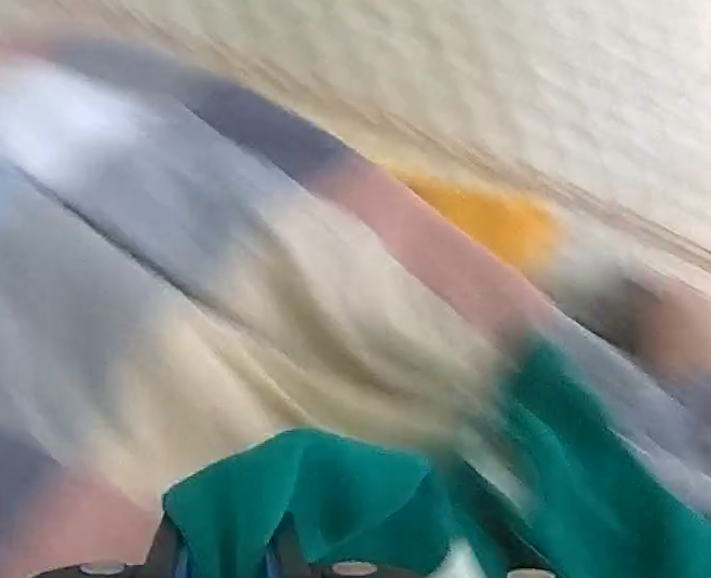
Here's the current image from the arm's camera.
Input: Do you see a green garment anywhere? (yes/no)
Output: yes
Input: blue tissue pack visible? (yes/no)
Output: no
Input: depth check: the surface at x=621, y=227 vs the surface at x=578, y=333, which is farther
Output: the surface at x=621, y=227
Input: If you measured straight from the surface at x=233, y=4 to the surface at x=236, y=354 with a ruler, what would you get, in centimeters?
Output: about 54.0 cm
